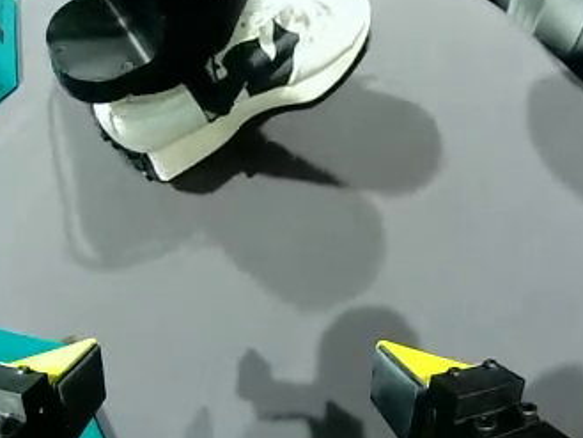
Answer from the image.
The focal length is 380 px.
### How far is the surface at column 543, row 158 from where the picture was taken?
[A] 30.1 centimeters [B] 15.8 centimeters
[A] 30.1 centimeters

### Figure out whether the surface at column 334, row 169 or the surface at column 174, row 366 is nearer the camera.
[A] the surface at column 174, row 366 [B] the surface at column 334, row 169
[A] the surface at column 174, row 366

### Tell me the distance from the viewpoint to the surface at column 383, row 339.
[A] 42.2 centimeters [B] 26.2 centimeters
[B] 26.2 centimeters

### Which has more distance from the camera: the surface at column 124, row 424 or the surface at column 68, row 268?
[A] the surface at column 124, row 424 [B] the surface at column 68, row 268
[B] the surface at column 68, row 268

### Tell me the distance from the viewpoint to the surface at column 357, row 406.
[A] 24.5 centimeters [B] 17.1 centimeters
[A] 24.5 centimeters

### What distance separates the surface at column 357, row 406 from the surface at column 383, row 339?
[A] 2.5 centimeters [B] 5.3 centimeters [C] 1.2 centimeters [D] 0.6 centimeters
[B] 5.3 centimeters

